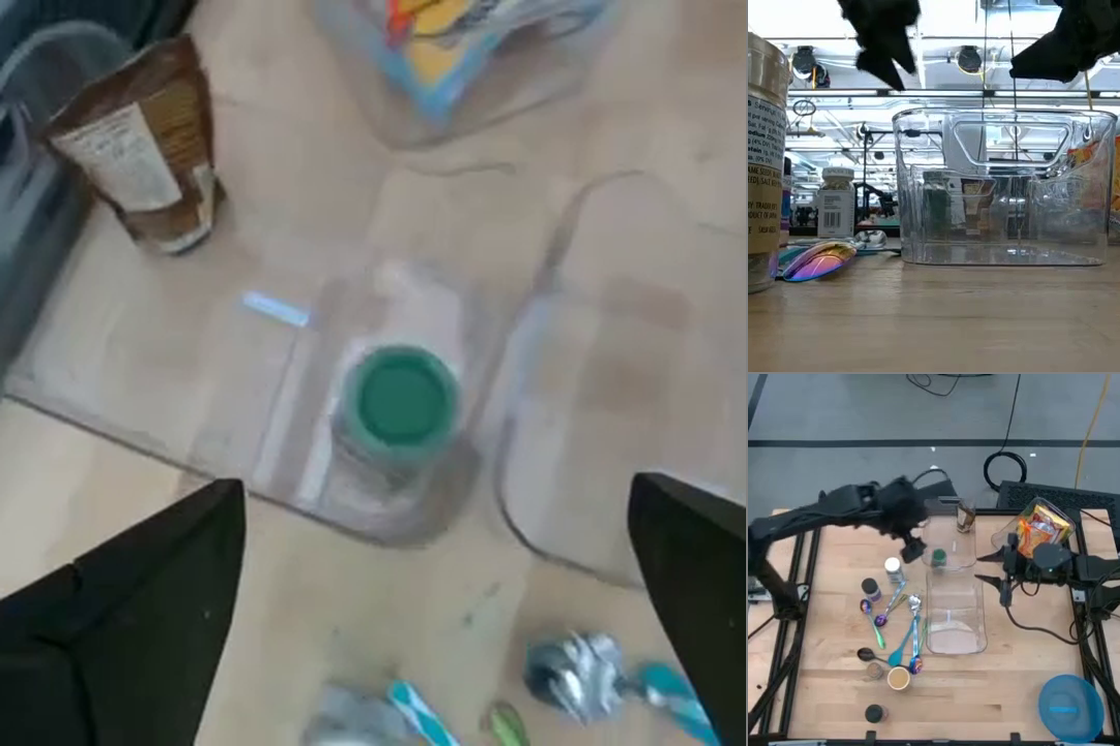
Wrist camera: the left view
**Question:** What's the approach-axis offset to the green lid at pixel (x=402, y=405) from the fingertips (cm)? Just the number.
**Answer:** 13.1

